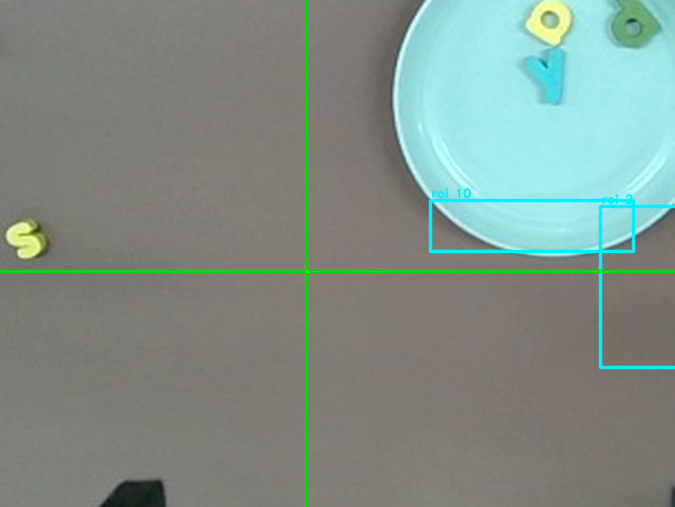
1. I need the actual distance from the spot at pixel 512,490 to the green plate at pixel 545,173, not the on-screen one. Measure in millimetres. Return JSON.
{"estimate_mm": 241}
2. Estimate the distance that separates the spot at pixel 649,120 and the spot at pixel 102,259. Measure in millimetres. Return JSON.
{"estimate_mm": 379}
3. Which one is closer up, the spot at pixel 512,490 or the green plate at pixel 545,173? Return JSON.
{"estimate": "green plate at pixel 545,173"}
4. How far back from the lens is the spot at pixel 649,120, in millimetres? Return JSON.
{"estimate_mm": 513}
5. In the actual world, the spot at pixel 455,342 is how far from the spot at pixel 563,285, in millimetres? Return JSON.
{"estimate_mm": 85}
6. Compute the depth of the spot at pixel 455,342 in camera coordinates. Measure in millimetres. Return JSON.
{"estimate_mm": 593}
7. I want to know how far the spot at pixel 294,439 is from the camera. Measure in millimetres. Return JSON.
{"estimate_mm": 640}
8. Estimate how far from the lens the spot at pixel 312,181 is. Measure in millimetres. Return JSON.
{"estimate_mm": 573}
